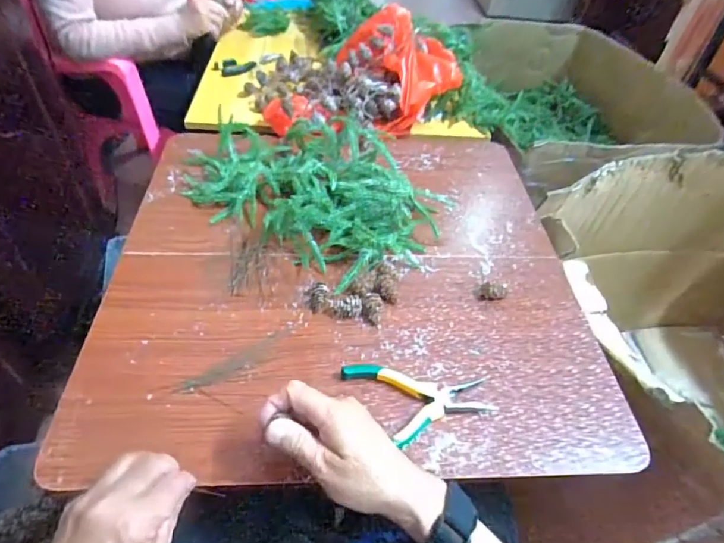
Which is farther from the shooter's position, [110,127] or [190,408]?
[110,127]

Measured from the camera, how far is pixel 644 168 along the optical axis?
86.7 cm

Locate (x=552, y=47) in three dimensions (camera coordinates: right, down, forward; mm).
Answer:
(568, -667, 1385)

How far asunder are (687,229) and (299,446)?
3.829 ft

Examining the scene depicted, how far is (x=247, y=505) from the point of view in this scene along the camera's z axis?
0.473 meters

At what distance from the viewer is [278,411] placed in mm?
391

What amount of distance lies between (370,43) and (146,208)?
521mm

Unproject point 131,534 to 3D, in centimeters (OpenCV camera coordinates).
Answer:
(-16.0, 18.3, 32.3)

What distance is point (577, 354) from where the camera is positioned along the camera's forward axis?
0.545 metres

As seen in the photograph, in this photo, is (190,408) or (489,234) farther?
(489,234)

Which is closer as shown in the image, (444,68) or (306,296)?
(306,296)

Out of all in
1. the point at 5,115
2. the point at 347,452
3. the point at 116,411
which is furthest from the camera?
the point at 5,115

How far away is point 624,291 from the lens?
1290 mm

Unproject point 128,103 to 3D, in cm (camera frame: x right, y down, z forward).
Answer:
(-53.8, -38.6, 105.9)

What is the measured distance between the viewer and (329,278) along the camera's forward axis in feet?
1.921

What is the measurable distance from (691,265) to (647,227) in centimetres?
18.6

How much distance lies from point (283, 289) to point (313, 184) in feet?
0.529

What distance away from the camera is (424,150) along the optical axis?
80.5cm

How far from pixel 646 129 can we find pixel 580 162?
0.540 meters

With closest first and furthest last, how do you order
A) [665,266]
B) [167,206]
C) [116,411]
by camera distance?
[116,411], [167,206], [665,266]

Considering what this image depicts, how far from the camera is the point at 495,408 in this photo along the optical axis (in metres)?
0.487

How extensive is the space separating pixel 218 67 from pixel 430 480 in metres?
0.948

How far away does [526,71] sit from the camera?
1.444m
